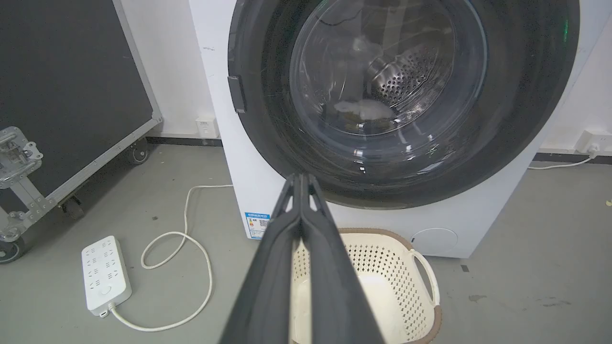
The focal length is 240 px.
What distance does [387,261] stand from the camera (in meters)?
0.567

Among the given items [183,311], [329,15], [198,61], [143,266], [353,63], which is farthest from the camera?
[198,61]

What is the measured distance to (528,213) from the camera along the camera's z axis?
75.4 cm

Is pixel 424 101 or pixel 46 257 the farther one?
pixel 46 257

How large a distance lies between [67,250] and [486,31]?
3.894 ft

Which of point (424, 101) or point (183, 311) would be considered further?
point (183, 311)

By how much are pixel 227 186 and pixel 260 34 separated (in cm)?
69.3

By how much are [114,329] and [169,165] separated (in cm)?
72.1

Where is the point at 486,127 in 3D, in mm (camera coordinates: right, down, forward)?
(282, -62, 356)

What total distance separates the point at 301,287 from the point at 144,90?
1.050m

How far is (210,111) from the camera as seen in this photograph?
1.093m

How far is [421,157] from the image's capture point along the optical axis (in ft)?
1.374

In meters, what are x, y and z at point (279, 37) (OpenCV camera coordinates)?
(-0.039, -0.201, 0.356)

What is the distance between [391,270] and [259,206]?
0.359 meters

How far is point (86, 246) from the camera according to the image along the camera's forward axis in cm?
73.2

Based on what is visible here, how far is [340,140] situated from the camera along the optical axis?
1.598 ft

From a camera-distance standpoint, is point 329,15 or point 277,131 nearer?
point 329,15

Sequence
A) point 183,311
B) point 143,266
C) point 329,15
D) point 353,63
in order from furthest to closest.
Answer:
point 143,266 > point 183,311 > point 353,63 > point 329,15

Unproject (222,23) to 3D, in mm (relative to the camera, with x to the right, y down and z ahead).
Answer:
(-129, -226, 360)

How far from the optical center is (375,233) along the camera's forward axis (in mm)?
543

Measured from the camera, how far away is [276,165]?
1.542 feet

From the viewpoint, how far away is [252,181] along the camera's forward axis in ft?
1.798

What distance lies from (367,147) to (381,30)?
0.212 m
